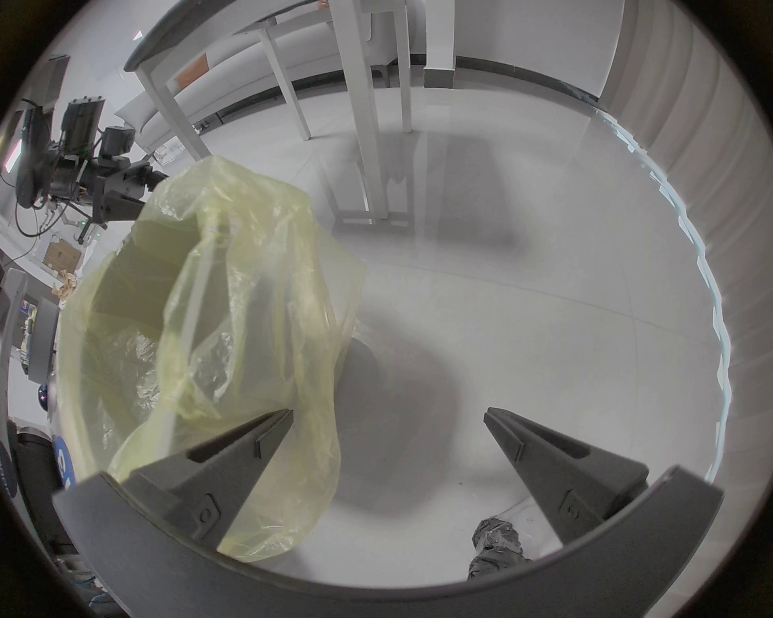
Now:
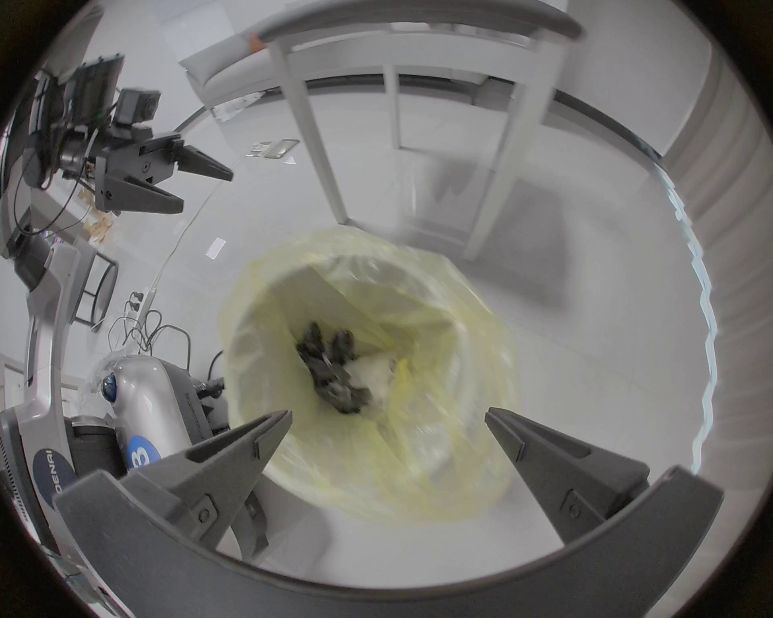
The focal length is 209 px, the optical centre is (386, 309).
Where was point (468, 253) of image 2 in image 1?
[377, 210]
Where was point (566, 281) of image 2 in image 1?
[512, 216]
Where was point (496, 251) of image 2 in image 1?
[416, 202]
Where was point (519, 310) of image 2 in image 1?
[456, 259]
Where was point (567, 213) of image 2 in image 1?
[499, 153]
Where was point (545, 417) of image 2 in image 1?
[528, 390]
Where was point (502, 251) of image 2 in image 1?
[423, 201]
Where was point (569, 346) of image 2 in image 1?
[538, 289]
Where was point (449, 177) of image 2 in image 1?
[360, 149]
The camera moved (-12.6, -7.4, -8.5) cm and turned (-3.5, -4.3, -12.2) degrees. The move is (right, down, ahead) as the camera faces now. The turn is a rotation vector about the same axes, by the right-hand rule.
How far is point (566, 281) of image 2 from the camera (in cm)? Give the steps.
In image 1: (512, 216)
Lens distortion: too large to triangulate
Depth ≈ 39.9 cm
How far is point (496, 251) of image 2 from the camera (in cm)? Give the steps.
In image 1: (416, 202)
Lens distortion: too large to triangulate
Depth ≈ 44.2 cm
